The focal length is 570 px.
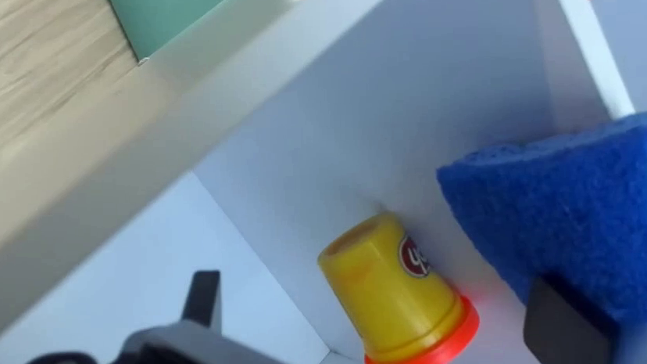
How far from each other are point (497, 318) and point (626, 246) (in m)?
0.11

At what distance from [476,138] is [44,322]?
0.27 metres

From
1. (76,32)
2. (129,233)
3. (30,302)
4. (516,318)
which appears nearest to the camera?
(30,302)

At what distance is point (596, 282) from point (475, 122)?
0.187 feet

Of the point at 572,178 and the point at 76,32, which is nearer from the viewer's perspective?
the point at 572,178

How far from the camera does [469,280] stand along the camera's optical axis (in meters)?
0.24

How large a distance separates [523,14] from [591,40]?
1.7 cm

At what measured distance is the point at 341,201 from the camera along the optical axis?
26.8cm

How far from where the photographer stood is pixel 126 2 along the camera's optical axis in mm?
1560

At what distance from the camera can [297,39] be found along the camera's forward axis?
3.69 inches

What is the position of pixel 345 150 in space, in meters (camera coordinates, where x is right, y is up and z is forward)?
(0.009, 0.013, 0.237)

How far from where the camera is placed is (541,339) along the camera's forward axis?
156 millimetres

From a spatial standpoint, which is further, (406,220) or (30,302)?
(406,220)

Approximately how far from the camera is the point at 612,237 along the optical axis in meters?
0.14

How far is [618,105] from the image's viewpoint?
152 mm

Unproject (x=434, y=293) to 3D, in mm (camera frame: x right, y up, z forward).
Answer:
(44, -45, 233)

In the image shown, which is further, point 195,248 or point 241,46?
point 195,248

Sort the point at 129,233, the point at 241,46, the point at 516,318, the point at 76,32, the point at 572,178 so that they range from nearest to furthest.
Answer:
the point at 241,46, the point at 572,178, the point at 516,318, the point at 129,233, the point at 76,32

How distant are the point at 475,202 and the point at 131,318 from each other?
0.26 metres

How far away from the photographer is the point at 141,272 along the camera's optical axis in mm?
351

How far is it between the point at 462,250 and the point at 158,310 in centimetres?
21.2

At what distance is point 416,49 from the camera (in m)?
0.18

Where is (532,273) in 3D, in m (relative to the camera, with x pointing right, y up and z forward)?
(0.056, -0.025, 0.161)
